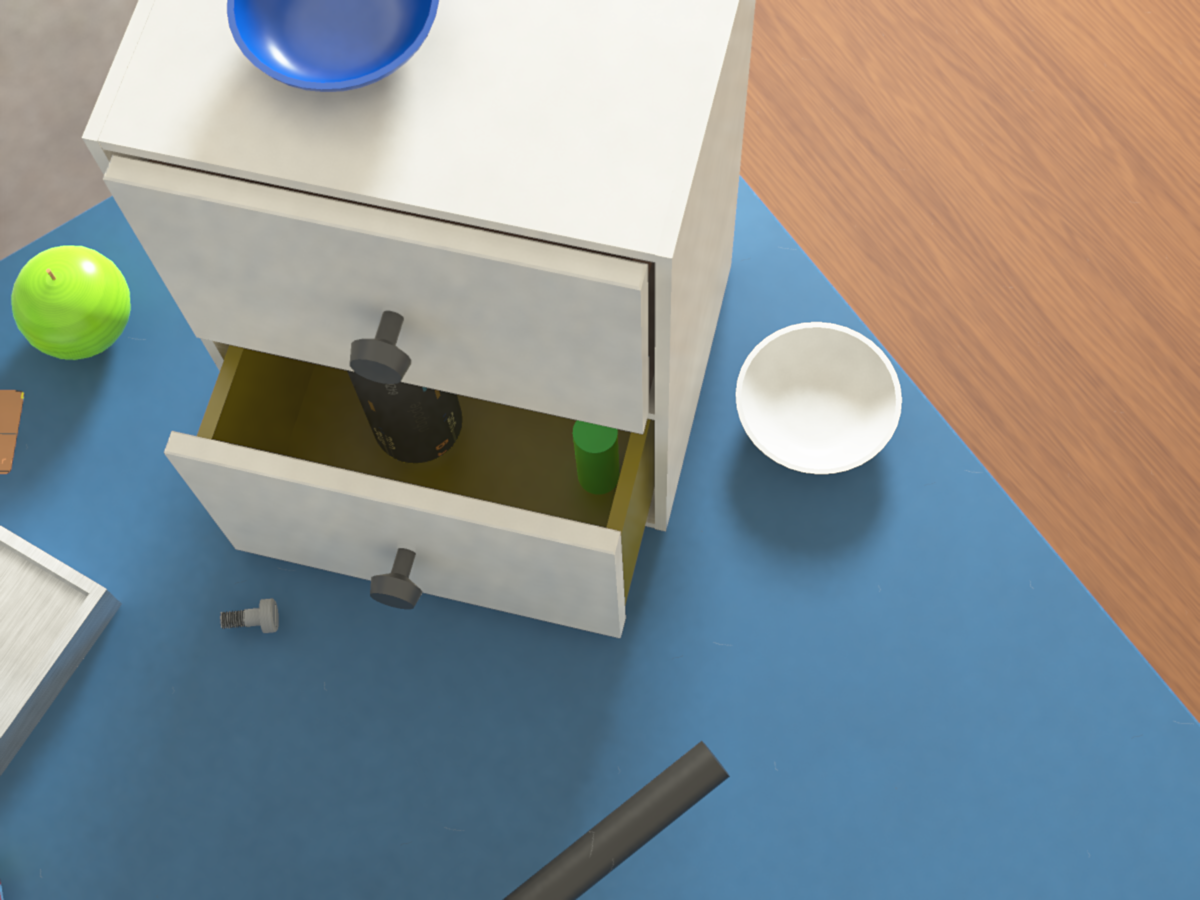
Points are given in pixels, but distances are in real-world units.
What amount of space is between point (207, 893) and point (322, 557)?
7.49 inches

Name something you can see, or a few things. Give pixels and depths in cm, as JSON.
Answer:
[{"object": "bolt", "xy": [253, 617], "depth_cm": 93.9}, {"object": "bowl", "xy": [818, 398], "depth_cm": 98.8}]

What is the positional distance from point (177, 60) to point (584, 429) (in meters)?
0.31

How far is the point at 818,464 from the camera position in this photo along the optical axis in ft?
3.16

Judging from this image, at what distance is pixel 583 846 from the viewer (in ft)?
2.60

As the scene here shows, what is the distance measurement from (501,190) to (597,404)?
5.72 inches

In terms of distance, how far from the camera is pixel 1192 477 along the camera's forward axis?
5.767 ft

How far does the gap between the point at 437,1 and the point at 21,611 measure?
473 mm

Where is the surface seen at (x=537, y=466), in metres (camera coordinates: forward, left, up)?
(0.972, 0.036, -0.010)

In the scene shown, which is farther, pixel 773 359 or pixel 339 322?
pixel 773 359

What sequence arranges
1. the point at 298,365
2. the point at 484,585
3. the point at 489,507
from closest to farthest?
1. the point at 489,507
2. the point at 484,585
3. the point at 298,365

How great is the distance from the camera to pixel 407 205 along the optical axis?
669 millimetres

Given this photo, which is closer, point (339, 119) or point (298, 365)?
point (339, 119)

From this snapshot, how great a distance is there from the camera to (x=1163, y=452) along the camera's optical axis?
1769 millimetres

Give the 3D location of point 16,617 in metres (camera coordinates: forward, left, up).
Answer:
(0.955, 0.334, -0.096)

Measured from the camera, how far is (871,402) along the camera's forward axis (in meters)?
0.98

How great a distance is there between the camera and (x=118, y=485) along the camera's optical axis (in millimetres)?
986

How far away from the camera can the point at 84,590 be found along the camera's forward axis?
36.72 inches
